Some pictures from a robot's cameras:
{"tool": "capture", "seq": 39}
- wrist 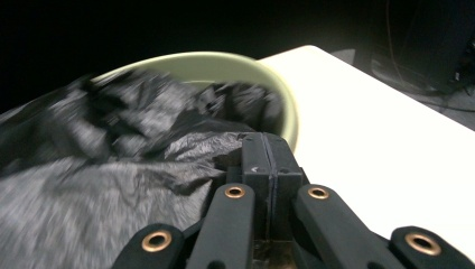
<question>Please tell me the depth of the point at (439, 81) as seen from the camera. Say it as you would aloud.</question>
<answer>One thousand three hundred sixty-five millimetres</answer>
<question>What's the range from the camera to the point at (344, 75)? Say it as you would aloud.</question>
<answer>Five hundred forty-five millimetres</answer>
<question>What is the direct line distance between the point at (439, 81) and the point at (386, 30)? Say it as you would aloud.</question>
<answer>Four hundred ten millimetres</answer>
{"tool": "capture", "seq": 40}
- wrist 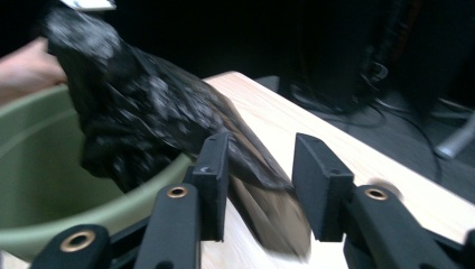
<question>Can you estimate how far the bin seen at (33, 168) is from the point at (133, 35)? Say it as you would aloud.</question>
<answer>One thousand fifty-three millimetres</answer>
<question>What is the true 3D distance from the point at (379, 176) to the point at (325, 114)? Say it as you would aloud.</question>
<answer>One thousand four hundred seventy-three millimetres</answer>
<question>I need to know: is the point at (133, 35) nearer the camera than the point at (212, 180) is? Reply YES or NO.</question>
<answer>NO</answer>
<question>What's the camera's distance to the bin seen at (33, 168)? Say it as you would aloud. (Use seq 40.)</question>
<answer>Two hundred sixty-one millimetres</answer>
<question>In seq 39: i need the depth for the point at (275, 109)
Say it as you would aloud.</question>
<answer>One hundred seventy-seven millimetres</answer>
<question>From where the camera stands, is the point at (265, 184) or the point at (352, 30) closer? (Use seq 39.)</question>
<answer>The point at (265, 184)</answer>
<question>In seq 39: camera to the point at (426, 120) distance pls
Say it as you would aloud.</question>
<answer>Four hundred thirteen millimetres</answer>
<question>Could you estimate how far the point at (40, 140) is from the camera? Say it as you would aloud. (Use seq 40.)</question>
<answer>Two hundred sixty-nine millimetres</answer>
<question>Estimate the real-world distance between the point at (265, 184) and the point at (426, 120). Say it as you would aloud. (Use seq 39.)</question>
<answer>Four hundred sixty-two millimetres</answer>
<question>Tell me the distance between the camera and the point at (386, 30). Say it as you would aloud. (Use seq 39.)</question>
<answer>One thousand three hundred eighty-eight millimetres</answer>
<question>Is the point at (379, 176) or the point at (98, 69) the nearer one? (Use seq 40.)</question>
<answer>The point at (98, 69)</answer>
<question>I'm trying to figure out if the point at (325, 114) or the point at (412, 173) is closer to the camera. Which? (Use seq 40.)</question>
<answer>The point at (412, 173)</answer>
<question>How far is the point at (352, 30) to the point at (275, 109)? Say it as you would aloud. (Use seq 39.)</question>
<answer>One thousand six hundred ten millimetres</answer>
